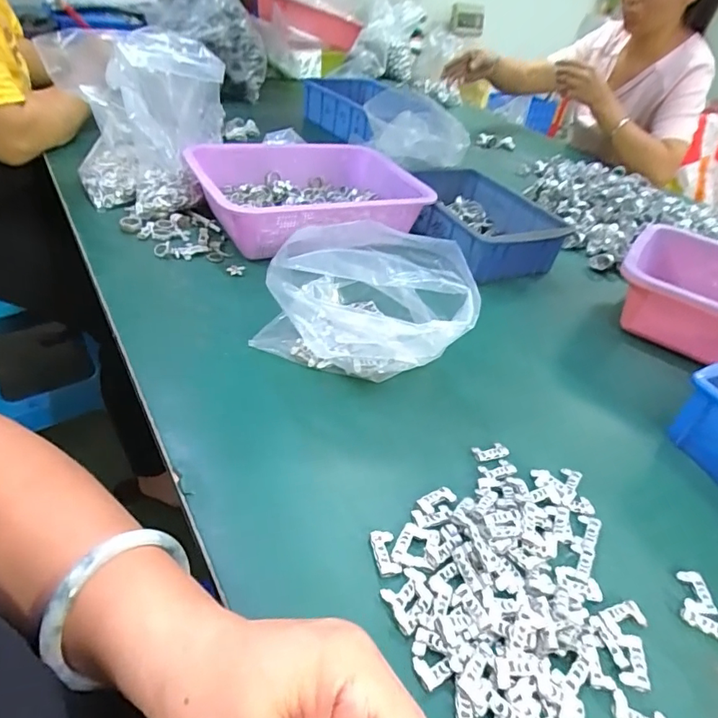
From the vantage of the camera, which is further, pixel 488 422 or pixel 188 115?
pixel 188 115

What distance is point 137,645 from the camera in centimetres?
18.1

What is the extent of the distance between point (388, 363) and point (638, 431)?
0.843 feet

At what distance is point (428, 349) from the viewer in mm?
407

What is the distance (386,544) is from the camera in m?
0.34

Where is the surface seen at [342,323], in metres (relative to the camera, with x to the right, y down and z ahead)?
(-0.014, -0.030, 0.413)

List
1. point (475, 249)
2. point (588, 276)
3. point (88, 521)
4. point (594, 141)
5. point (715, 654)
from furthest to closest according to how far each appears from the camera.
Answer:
point (594, 141) → point (588, 276) → point (475, 249) → point (715, 654) → point (88, 521)

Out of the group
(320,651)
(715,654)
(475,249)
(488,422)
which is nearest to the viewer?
(320,651)

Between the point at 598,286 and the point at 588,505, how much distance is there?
42.5 centimetres

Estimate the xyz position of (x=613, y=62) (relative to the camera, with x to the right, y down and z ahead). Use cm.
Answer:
(67.4, -78.6, 128.2)

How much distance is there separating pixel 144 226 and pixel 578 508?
57.6 centimetres

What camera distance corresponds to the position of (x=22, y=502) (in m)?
0.23

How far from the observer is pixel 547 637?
288 millimetres

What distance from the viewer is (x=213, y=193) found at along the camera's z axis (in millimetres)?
542

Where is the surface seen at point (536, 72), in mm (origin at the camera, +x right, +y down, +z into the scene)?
(509, -822, 1387)

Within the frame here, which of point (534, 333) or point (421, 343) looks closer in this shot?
point (421, 343)

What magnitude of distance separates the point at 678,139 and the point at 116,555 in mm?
1292

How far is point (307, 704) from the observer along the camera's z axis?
0.522ft

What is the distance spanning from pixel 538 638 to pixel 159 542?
0.23 m

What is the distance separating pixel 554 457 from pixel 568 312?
265mm

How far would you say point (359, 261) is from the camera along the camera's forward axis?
0.48 m

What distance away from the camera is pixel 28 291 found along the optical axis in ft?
2.60

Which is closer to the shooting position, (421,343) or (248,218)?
(421,343)
